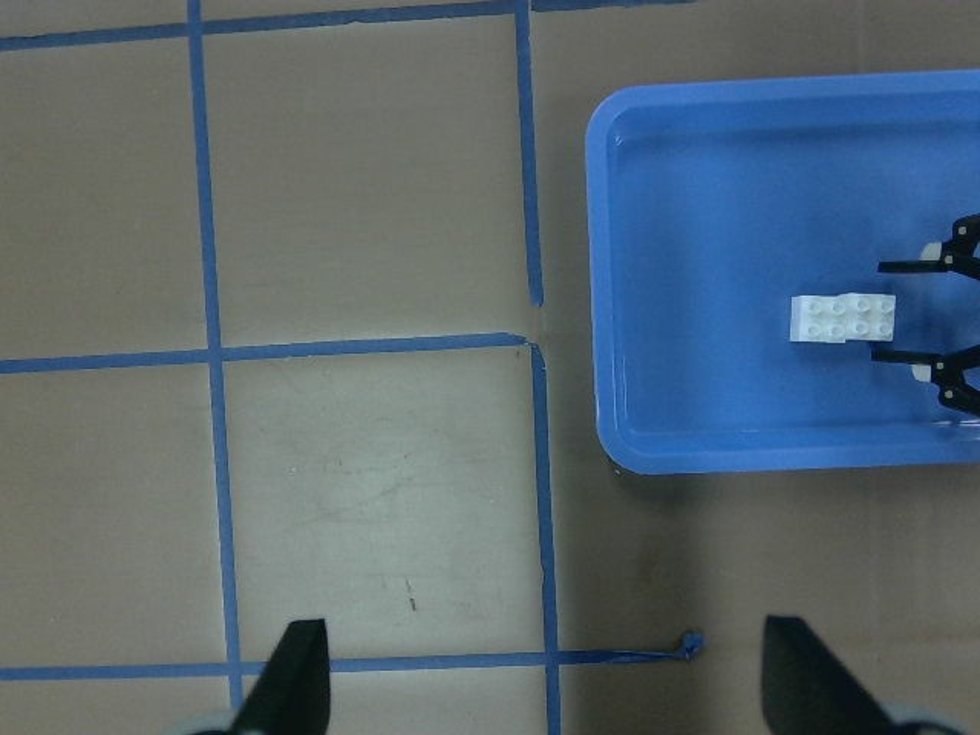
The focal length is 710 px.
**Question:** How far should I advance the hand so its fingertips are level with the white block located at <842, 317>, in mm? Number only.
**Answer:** 344

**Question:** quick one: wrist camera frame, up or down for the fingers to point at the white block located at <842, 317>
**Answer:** up

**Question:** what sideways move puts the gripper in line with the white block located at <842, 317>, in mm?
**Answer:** 228 to the right

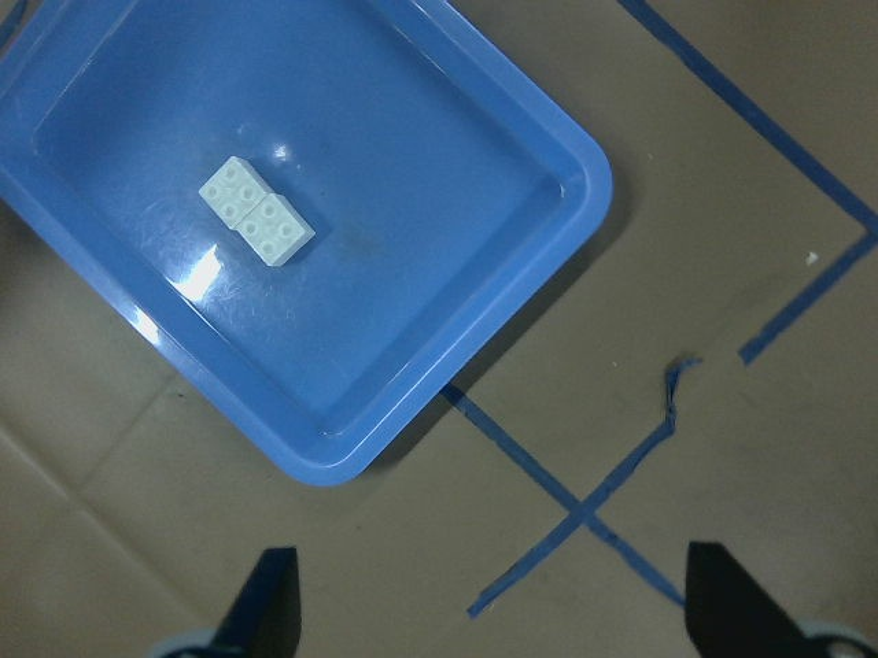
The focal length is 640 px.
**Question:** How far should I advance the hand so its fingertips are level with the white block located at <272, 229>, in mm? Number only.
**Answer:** 237

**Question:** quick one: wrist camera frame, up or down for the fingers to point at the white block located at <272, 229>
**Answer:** up

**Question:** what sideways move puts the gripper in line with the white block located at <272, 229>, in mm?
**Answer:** 115 to the left

